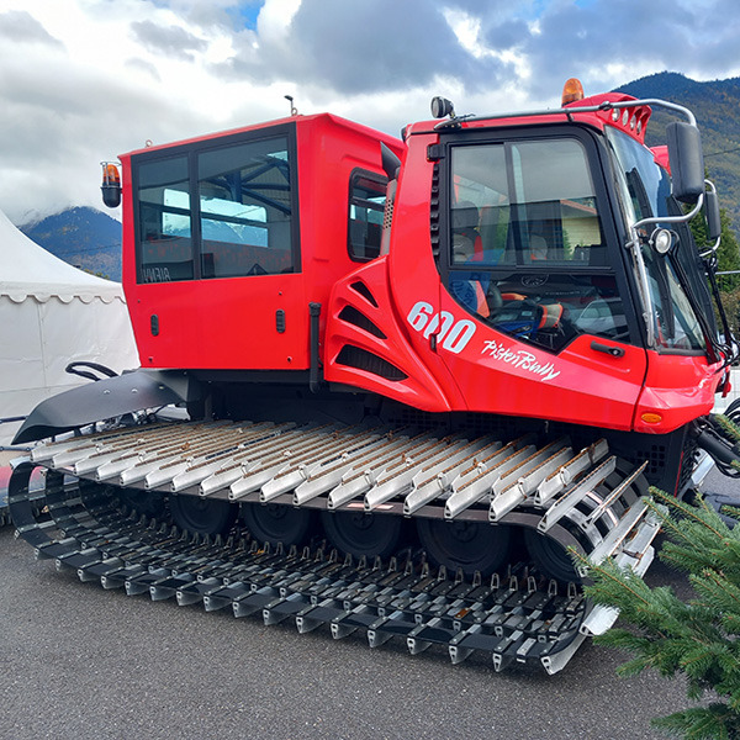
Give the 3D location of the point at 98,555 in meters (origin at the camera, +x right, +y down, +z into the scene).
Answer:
(-1.86, 1.27, 4.94)

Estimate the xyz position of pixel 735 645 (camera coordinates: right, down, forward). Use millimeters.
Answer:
(894, 674, 1770)

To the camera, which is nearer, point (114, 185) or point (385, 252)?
point (385, 252)

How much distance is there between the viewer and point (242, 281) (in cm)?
492

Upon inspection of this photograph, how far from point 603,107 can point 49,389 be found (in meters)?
8.27

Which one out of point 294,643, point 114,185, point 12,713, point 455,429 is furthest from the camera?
point 114,185

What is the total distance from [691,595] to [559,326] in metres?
1.81

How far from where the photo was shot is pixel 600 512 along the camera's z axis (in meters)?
3.39

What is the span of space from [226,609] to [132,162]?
3.35m

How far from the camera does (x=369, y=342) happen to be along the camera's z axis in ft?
14.5

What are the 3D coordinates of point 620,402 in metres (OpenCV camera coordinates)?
(1.26, 0.16, 3.62)

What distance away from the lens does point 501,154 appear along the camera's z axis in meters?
3.97

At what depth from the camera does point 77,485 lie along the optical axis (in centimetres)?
533

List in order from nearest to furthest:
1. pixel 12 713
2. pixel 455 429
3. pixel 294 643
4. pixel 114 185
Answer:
pixel 12 713, pixel 294 643, pixel 455 429, pixel 114 185

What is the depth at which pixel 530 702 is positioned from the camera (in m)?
3.19

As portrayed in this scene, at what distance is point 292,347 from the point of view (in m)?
4.75

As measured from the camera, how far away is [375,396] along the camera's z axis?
4898 mm

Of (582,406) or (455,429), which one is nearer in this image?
(582,406)

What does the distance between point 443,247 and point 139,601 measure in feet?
9.40

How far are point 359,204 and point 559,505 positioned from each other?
2646mm

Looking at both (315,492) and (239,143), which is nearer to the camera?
(315,492)

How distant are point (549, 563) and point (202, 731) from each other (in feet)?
6.39

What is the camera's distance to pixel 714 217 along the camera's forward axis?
4.56 metres
